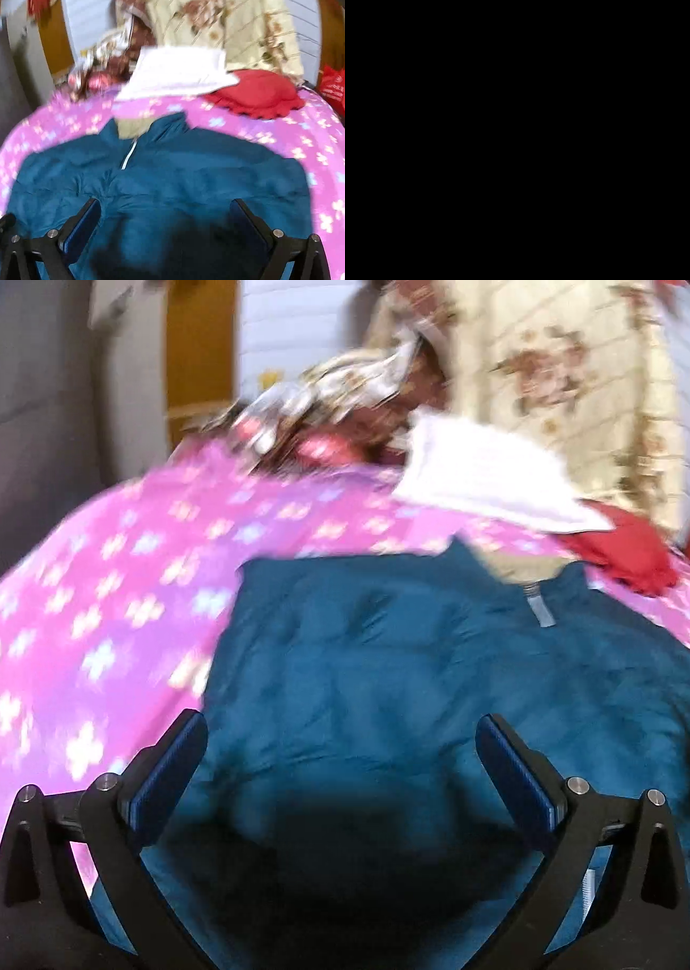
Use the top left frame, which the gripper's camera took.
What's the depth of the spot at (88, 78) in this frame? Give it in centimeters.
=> 66.7 cm.
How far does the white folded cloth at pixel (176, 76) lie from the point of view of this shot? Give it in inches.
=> 19.9 in.
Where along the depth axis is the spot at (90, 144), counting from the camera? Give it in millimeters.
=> 292 mm.
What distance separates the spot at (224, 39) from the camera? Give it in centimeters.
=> 63.2 cm.
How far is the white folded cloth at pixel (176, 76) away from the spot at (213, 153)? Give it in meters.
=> 0.361 m.
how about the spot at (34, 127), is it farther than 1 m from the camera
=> Nope.
